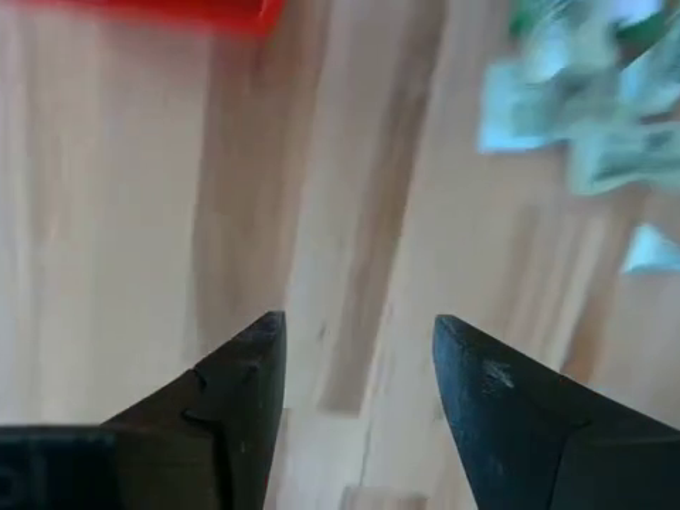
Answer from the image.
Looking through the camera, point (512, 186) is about 7.7 inches away.
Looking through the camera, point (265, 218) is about 7.7 inches away.
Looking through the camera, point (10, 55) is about 6.9 inches away.
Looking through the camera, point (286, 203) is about 7.6 inches away.
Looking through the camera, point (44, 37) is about 6.9 inches away.
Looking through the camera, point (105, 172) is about 7.4 inches away.
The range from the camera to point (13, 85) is 7.0 inches.
